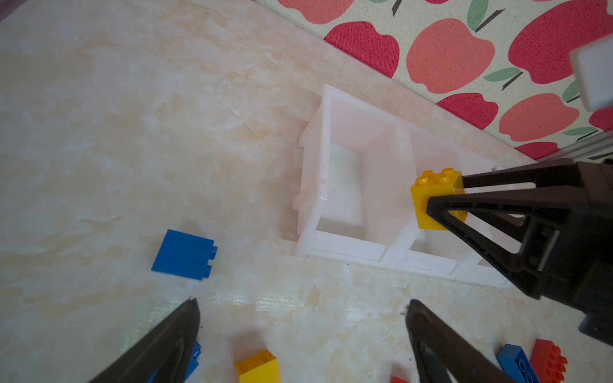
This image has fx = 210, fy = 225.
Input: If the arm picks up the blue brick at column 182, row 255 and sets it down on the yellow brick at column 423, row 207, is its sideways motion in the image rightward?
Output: yes
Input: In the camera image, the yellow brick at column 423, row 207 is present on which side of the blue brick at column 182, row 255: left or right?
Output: right
